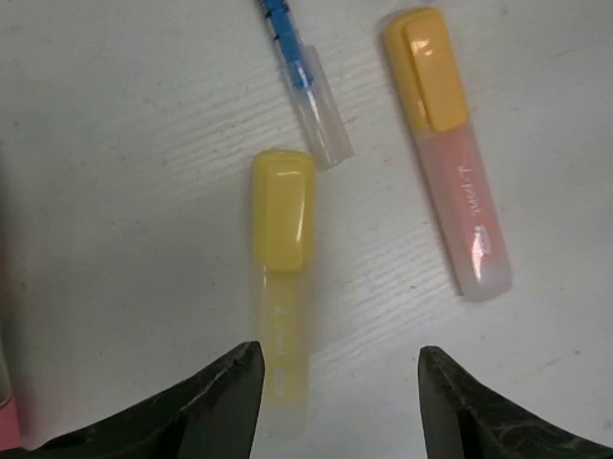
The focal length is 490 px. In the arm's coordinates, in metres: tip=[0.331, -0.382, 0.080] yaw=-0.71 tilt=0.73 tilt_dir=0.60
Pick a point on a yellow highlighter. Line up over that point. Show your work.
Yellow highlighter: pixel (280, 284)
Where the gripper would land: (313, 315)
Gap right in the image: about -0.014 m
Gap up in the image: about 0.015 m
Image right, in the arm's axes = (cos(yaw), sin(yaw)) = (cos(-0.71), sin(-0.71)) = (0.758, -0.652)
Image up, in the arm's axes = (-sin(yaw), cos(yaw)) = (0.652, 0.758)
Move = gap right * image right + gap up * image up = -0.014 * (0.758, -0.652) + 0.015 * (0.652, 0.758) = (-0.001, 0.020) m
New position = tip + move = (0.331, -0.382) + (-0.001, 0.020) = (0.330, -0.362) m
Distance to move = sqrt((-0.001)^2 + 0.020^2) = 0.02002 m
Lined up before moving (within 0.02 m)? 0.02002 >= 0.02, so no
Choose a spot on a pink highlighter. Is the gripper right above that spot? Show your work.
Pink highlighter: pixel (453, 159)
Where the gripper would land: (313, 315)
Gap right in the image: about 0.053 m
Gap up in the image: about 0.063 m
Image right, in the arm's axes = (cos(yaw), sin(yaw)) = (cos(-0.71), sin(-0.71)) = (0.758, -0.652)
Image up, in the arm's axes = (-sin(yaw), cos(yaw)) = (0.652, 0.758)
Move = gap right * image right + gap up * image up = 0.053 * (0.758, -0.652) + 0.063 * (0.652, 0.758) = (0.081, 0.013) m
New position = tip + move = (0.331, -0.382) + (0.081, 0.013) = (0.412, -0.369) m
Distance to move = sqrt(0.081^2 + 0.013^2) = 0.082 m
Lined up (within 0.02 m)? 0.082 >= 0.02, so no
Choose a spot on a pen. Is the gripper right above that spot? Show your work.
Pen: pixel (301, 74)
Where the gripper would land: (313, 315)
Gap right in the image: about -0.005 m
Gap up in the image: about 0.093 m
Image right, in the arm's axes = (cos(yaw), sin(yaw)) = (cos(-0.71), sin(-0.71)) = (0.758, -0.652)
Image up, in the arm's axes = (-sin(yaw), cos(yaw)) = (0.652, 0.758)
Move = gap right * image right + gap up * image up = -0.005 * (0.758, -0.652) + 0.093 * (0.652, 0.758) = (0.057, 0.074) m
New position = tip + move = (0.331, -0.382) + (0.057, 0.074) = (0.388, -0.308) m
Distance to move = sqrt(0.057^2 + 0.074^2) = 0.093 m
Lined up (within 0.02 m)? 0.093 >= 0.02, so no
